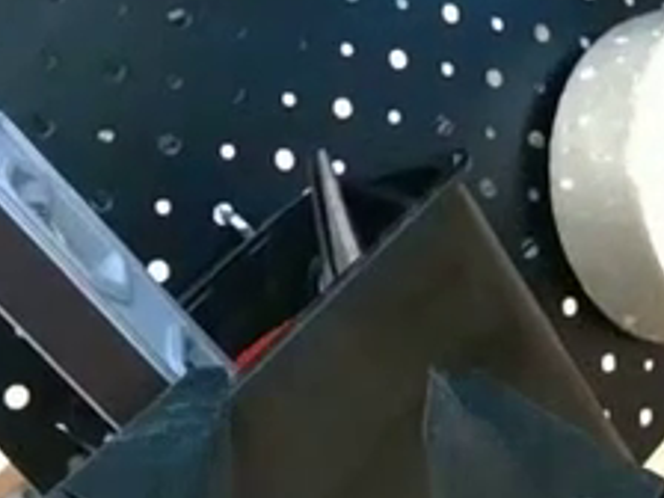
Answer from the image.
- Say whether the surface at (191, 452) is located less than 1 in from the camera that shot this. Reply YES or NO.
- NO
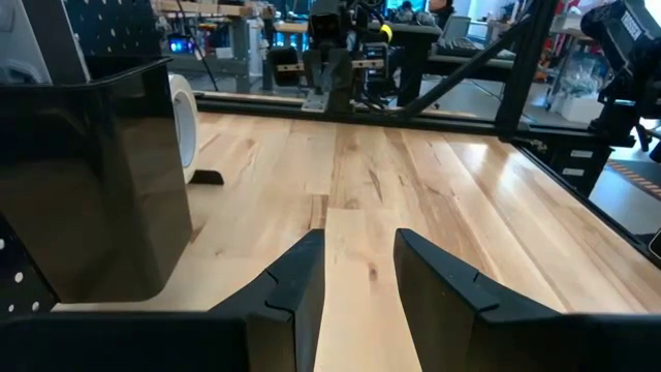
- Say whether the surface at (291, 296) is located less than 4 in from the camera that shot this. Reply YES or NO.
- YES
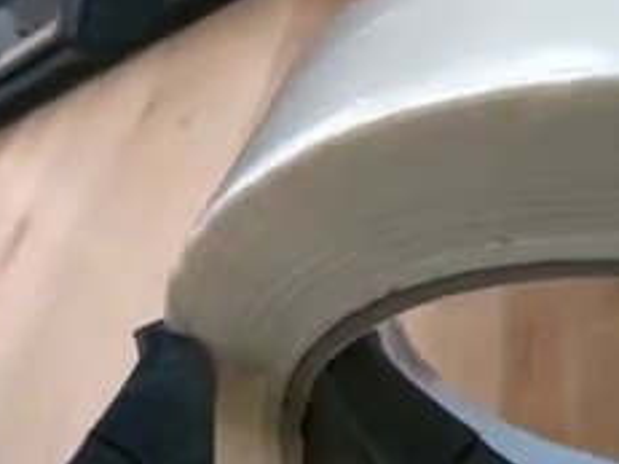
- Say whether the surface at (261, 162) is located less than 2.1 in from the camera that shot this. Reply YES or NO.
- NO
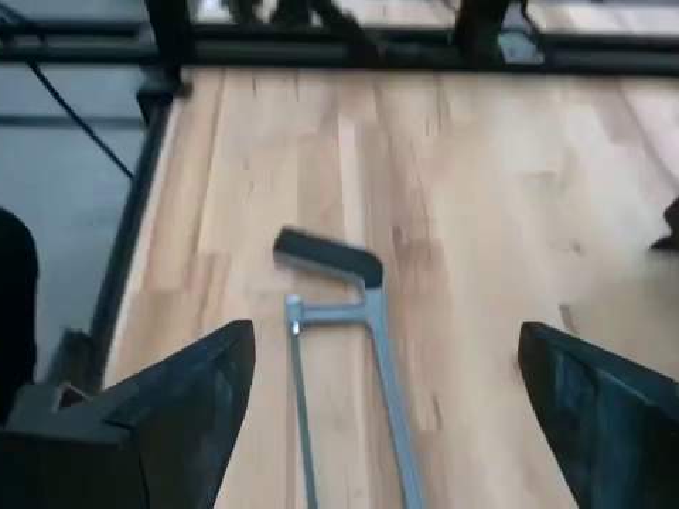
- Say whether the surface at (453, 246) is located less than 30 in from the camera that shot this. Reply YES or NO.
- YES
